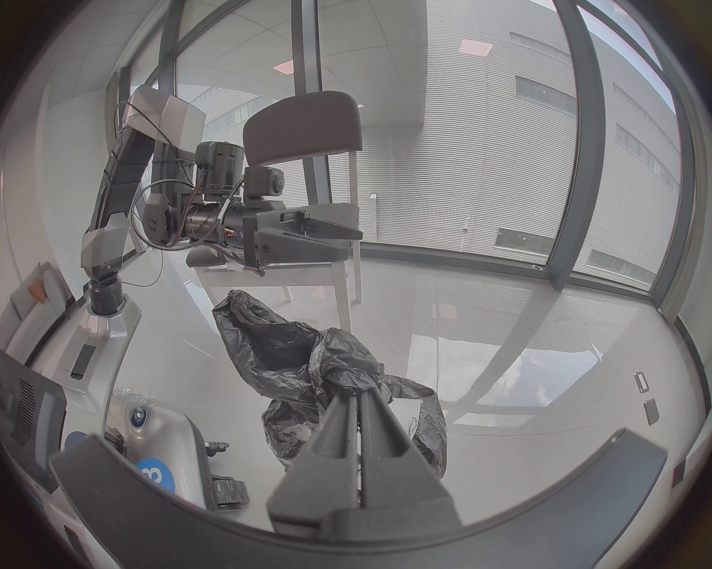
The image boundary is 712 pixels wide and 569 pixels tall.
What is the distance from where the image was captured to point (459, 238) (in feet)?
3.355

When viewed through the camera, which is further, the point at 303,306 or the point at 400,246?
the point at 400,246

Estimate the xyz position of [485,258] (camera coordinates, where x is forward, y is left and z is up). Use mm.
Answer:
(991, -759, 153)

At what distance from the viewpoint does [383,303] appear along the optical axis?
0.837 metres

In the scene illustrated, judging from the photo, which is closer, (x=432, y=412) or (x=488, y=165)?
(x=432, y=412)

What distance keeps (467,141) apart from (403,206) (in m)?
0.496

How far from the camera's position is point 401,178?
94.9 cm

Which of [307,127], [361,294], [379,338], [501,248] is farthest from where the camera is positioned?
[501,248]

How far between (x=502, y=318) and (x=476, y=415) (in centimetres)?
45.9

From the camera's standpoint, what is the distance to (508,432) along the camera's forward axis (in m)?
0.352

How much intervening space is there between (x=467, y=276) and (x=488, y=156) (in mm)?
652

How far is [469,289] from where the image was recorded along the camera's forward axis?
87.8cm

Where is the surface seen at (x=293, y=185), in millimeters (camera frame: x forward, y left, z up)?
(1095, 397, 623)

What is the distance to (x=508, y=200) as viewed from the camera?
82.0 cm

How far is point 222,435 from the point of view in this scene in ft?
1.281

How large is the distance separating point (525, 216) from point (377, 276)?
3.029ft

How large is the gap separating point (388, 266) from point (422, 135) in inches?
28.98

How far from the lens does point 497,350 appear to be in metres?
0.580

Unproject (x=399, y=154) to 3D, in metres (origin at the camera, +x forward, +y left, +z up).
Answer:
(0.885, -0.228, 0.689)

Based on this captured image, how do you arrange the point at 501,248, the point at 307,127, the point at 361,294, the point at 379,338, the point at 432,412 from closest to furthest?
1. the point at 432,412
2. the point at 307,127
3. the point at 379,338
4. the point at 361,294
5. the point at 501,248

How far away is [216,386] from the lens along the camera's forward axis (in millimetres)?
520

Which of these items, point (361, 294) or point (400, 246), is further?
point (400, 246)

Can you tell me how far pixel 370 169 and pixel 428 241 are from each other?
53.1 centimetres
